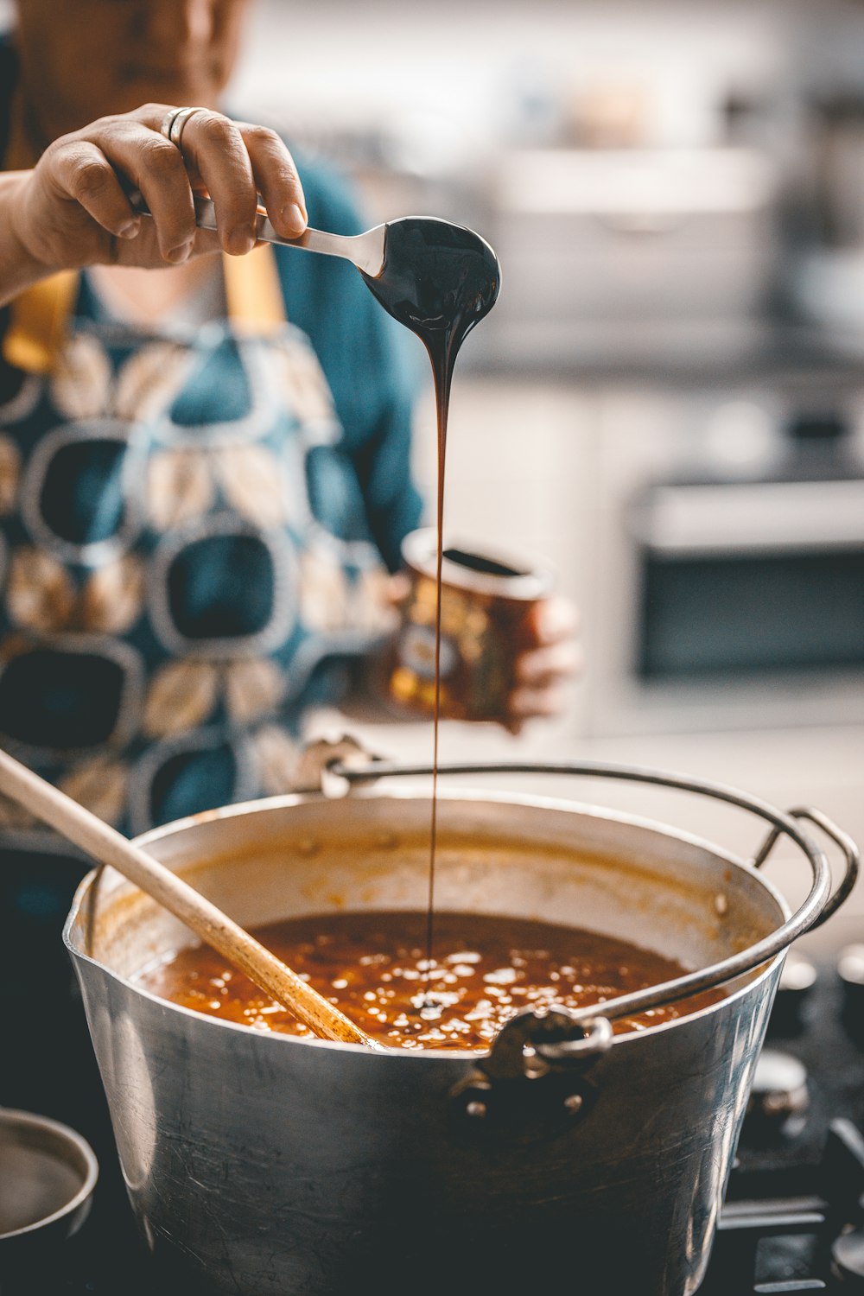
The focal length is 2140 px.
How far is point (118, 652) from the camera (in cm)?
129.2
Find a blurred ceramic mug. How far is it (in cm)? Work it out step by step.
Pixel: (464, 627)
Edges: (430, 714), (487, 552)
Size in the image = sqrt((487 - 430)**2 + (714 - 552)**2) = 172 px
True size ~ 9.4 cm
Depth = focal length * true size / size in the image = 2140 * 9.4 / 172 = 117.0 cm
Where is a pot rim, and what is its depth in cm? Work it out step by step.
Pixel: (416, 797)
Edges: (69, 911), (784, 901)
Size in the image = sqrt((784 - 69)**2 + (911 - 901)**2) = 715 px
True size ~ 34.2 cm
Depth = focal length * true size / size in the image = 2140 * 34.2 / 715 = 102.4 cm
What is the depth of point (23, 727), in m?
1.28
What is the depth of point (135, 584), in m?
1.30
